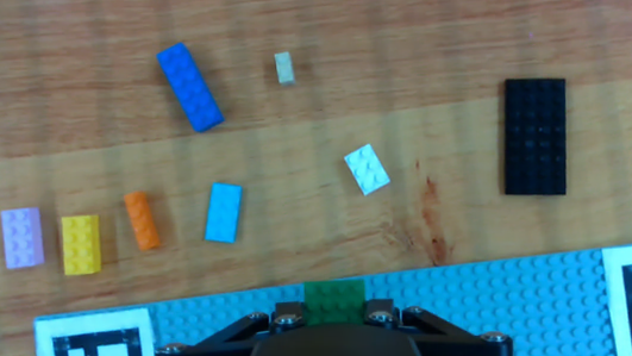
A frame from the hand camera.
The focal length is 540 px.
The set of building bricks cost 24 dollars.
Prompt: What depth would a depth sensor at the camera report for point (120, 256)?
Response: 30.0 cm.

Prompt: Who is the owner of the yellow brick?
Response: The photo cannot tell.

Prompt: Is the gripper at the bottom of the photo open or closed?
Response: The gripper appears to be closed around a green brick.

Prompt: What depth would a depth sensor at the camera report for the flat black plate at (533, 136)?
Response: 28.1 cm.

Prompt: Report the point-to-point distance between the flat black plate at (533, 136) and point (358, 123).
Response: 9.3 cm.

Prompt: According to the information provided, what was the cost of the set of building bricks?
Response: The set of building bricks cost 24 dollars.

Prompt: Estimate the distance between the camera and the blue brick at (192, 86).
Response: 28.8 cm.

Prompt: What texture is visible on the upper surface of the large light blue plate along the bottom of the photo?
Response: Its surface is covered with rows of small, round, raised studs.

